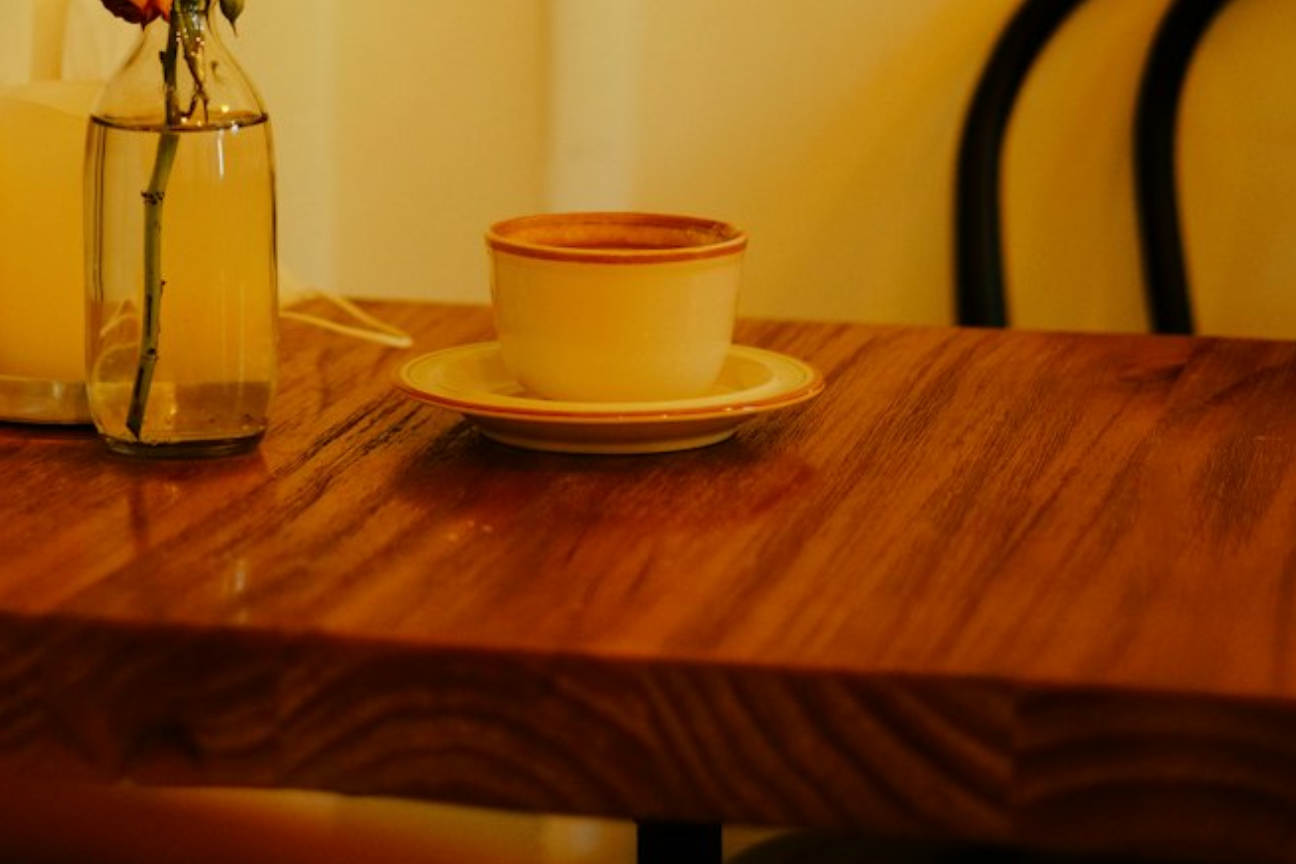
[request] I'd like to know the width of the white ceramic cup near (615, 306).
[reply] 0.09 metres
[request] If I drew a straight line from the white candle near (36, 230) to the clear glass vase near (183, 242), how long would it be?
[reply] 0.09 metres
